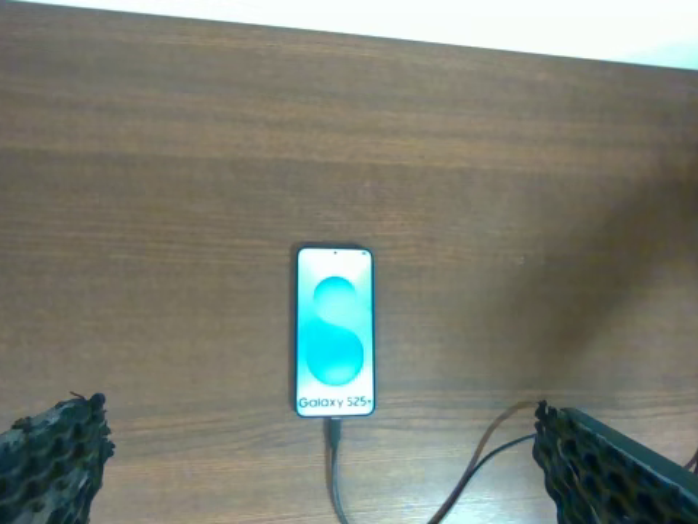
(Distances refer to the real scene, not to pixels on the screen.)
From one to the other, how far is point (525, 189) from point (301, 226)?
257 mm

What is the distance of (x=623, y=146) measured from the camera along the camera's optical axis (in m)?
0.575

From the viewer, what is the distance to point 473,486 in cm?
46.2

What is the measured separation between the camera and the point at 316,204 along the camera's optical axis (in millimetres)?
474

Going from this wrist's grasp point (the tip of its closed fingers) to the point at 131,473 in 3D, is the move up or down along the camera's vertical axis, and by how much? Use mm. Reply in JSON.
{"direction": "down", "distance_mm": 148}

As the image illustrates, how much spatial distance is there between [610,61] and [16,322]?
709 mm

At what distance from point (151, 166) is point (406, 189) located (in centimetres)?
25.5

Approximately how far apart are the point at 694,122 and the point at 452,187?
1.154 feet

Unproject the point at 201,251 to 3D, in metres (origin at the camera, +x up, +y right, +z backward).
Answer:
(0.010, -0.139, -0.441)

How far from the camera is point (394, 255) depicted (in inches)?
19.05

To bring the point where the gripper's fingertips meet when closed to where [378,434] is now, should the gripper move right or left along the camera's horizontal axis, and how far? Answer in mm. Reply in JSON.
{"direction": "right", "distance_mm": 32}

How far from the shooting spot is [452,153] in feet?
1.705

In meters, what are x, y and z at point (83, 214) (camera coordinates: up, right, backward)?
(0.043, -0.243, -0.422)

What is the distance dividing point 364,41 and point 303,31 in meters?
0.068

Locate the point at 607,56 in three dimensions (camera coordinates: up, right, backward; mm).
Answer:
(253, 317, -586)

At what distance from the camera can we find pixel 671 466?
0.070m

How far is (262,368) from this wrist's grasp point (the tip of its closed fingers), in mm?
355

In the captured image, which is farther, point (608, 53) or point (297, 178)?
point (608, 53)

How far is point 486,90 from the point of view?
21.41 inches

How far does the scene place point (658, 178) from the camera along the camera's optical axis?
57.8 cm

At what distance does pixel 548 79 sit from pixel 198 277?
46.2 cm

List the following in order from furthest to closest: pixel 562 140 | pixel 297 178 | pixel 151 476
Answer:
pixel 562 140 → pixel 297 178 → pixel 151 476

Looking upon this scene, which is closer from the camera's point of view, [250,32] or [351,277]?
[351,277]

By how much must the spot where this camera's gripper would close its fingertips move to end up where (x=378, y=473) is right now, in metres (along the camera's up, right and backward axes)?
(-0.165, 0.032, -0.348)

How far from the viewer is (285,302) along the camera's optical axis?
0.451 meters

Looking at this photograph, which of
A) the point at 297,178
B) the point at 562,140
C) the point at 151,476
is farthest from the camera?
the point at 562,140

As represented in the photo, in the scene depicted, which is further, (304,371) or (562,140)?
(562,140)
